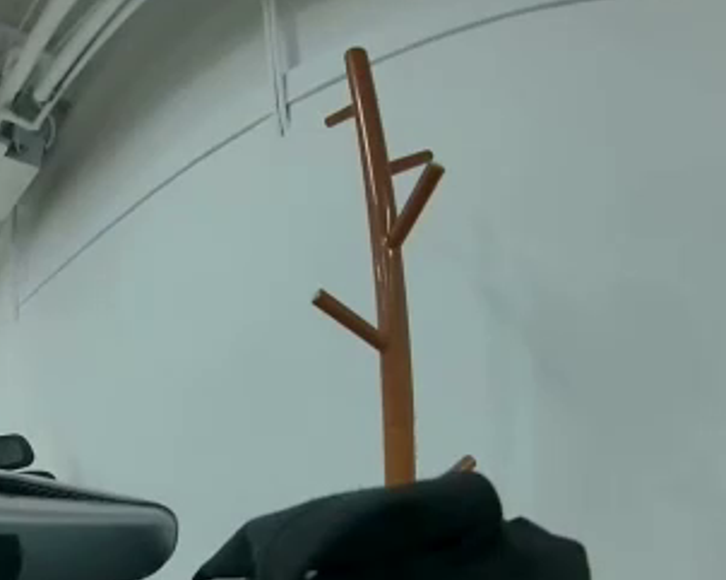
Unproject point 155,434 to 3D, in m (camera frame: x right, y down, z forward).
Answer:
(-0.685, 0.458, 1.001)

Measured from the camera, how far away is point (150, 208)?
4.223ft

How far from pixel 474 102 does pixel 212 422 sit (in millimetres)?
1031

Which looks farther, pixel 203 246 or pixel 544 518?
pixel 203 246

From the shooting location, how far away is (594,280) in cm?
63.7

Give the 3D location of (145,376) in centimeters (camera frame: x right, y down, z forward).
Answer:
(-75.0, 27.3, 108.6)

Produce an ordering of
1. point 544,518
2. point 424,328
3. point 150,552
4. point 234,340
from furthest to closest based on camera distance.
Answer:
point 234,340, point 424,328, point 544,518, point 150,552

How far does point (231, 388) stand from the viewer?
90.3 centimetres

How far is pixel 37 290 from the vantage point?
1.781 m

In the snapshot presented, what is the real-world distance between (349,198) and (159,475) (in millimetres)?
1023

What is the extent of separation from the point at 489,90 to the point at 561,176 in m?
0.262

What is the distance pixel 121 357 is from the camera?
46.30 inches

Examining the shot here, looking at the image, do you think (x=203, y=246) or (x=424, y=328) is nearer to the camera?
(x=424, y=328)

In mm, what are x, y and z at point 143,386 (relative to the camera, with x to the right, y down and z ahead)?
(-761, 307, 1078)

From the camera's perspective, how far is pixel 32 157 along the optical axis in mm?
1738

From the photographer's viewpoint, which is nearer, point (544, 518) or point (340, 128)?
point (544, 518)

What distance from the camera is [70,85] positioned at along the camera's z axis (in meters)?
2.048

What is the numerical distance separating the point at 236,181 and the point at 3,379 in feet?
9.032

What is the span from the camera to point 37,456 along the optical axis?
144.9 cm

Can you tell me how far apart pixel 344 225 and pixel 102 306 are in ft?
3.821

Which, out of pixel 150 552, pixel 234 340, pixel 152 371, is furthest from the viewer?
pixel 152 371

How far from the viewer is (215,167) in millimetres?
1149

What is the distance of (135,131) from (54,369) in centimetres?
131.4
